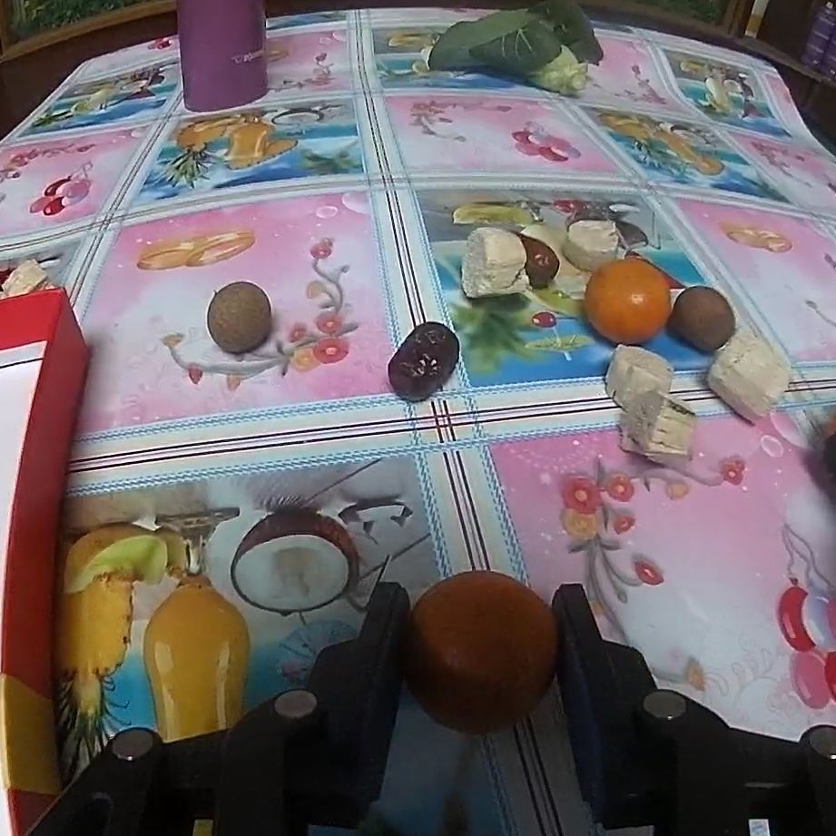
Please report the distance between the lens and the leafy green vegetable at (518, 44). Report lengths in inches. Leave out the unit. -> 13.7
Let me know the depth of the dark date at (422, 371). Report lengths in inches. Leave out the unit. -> 6.5
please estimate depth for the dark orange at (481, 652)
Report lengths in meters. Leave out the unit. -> 0.100
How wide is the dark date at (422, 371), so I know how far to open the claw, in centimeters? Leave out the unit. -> 1.8
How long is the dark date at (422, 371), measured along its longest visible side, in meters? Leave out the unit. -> 0.027
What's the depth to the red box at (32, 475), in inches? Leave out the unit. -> 4.4
